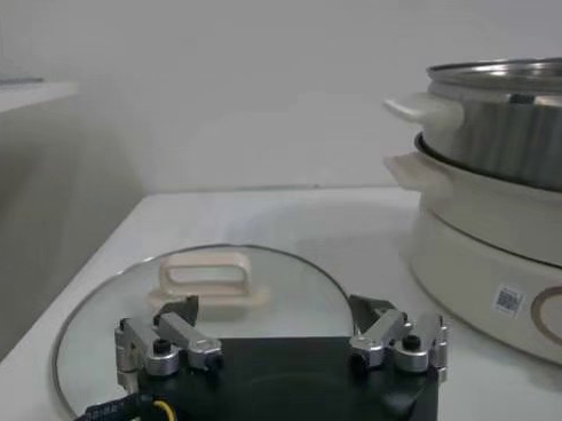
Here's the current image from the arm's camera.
**Can you tell me whether the spot at pixel x=111, y=46 or the spot at pixel x=522, y=280 is closer to the camera?**
spot at pixel x=522, y=280

**Checking: how far is the spot at pixel x=230, y=378 from my camera right now (cm)?**
14.3

**How much extra distance from the camera does the spot at pixel x=509, y=57 have compared with the spot at pixel x=538, y=238 (cm)?**
34.0

**Find the depth of the spot at pixel x=301, y=33. Measure in cm.**
59.7

**Give me the direct distance from the spot at pixel x=538, y=238 to the spot at pixel x=111, y=46. Measure in cm.**
62.3

